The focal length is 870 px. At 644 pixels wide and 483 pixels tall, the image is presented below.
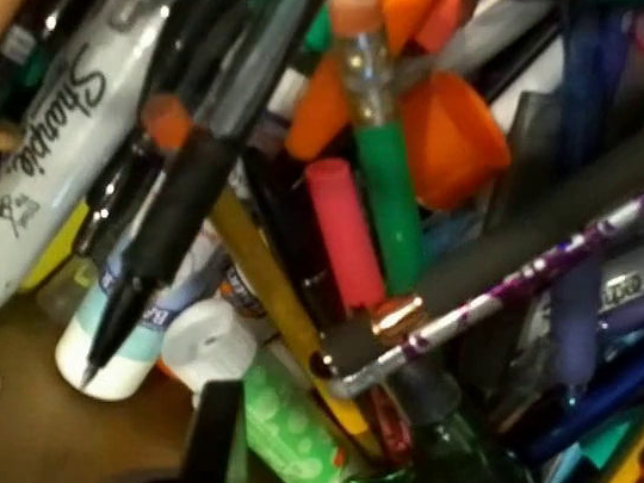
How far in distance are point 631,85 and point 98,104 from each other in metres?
0.110

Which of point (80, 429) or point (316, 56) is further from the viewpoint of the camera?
point (80, 429)

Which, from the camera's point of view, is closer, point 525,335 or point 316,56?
point 316,56

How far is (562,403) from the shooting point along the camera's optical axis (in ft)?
0.702

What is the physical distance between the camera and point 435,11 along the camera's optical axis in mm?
181

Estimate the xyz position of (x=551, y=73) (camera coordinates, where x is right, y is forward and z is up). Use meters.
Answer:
(0.050, 0.194, 0.036)

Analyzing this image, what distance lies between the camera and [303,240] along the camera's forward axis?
184mm

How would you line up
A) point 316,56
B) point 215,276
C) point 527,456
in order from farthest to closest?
1. point 527,456
2. point 215,276
3. point 316,56

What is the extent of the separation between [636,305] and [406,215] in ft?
0.224

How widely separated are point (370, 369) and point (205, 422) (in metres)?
0.054

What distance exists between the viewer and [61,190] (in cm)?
18.6

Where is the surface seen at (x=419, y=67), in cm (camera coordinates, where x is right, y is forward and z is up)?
(2.0, 18.5, 3.6)

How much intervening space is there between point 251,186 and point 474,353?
0.068 metres

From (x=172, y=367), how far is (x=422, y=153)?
7.4 cm

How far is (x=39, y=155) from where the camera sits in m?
0.183

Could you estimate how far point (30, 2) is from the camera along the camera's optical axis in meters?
0.173

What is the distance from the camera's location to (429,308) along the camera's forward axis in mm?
182

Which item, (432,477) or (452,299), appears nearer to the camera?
(452,299)

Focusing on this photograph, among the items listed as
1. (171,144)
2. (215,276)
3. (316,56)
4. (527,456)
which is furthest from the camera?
(527,456)

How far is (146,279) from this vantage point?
0.506 feet

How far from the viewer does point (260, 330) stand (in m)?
0.199

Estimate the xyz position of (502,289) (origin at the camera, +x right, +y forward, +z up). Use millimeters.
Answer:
(38, 184, -10)
